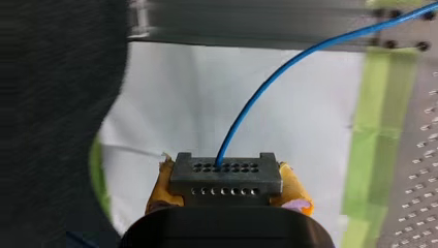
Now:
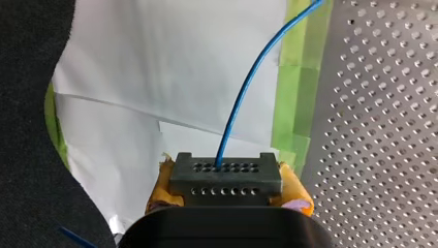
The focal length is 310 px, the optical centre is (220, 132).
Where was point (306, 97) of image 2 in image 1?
[382, 166]
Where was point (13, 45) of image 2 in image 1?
[71, 108]
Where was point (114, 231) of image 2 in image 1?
out of view
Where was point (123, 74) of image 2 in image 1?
[175, 130]
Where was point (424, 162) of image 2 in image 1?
out of view
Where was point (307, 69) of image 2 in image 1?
[384, 137]
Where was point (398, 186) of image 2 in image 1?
out of view
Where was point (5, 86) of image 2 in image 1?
[58, 146]
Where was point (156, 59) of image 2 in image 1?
[213, 117]
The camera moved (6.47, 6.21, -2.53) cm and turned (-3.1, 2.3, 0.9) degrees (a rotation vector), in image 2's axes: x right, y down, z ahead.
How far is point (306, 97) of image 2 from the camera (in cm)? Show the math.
In image 1: (382, 166)
Lens distortion: small
Corrected for the turn = (382, 166) rotated by (3.1, -2.3, -0.9) degrees = (366, 146)
Shift in x = 366 − 306 = 60 px
Pixels from centre = 366 − 220 = 146 px
Depth = (focal length × move right − pixels from centre × move ahead) / shift = (310 × 6.47 − 146 × (-2.53)) / 60 = (2005.7 − (-369.38)) / 60 = 2375.08 / 60 = 39.6 cm
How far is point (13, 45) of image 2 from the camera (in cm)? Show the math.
In image 1: (71, 108)
Lens distortion: small
Corrected for the turn = (71, 108) rotated by (3.1, -2.3, -0.9) degrees = (54, 93)
Shift in y = 93 − 45 = 48 px
Pixels from centre = 93 − 132 = -39 px
Depth = (focal length × move down − pixels from centre × move ahead) / shift = (310 × 6.21 − (-39) × (-2.53)) / 48 = (1925.1 − 98.67) / 48 = 1826.43 / 48 = 38.1 cm
